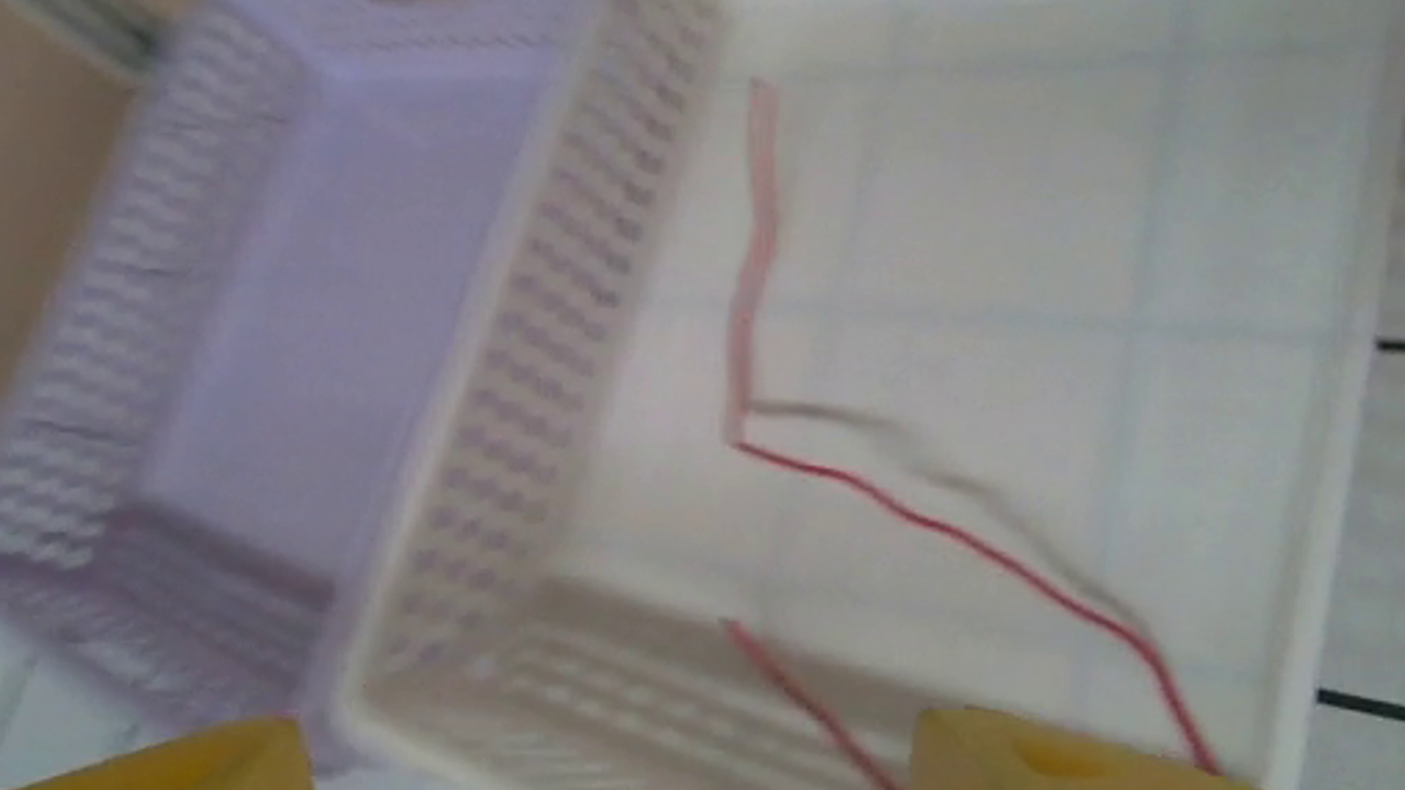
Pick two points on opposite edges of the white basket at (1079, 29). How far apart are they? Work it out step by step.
Physical size: about 25.2 cm
Edges: (496, 240), (1359, 389)
Size in the image = sqrt((1359 - 496)^2 + (389 - 240)^2) = 876 px
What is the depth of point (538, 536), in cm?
41.2
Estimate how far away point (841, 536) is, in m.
0.36
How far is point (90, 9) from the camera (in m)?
0.75
